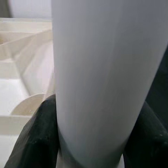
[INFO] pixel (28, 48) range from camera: 326 millimeters
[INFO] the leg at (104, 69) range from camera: 51 millimeters
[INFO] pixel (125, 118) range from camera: 54 millimeters
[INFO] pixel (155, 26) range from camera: 44 millimeters
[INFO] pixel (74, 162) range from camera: 63 millimeters
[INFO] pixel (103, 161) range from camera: 61 millimeters
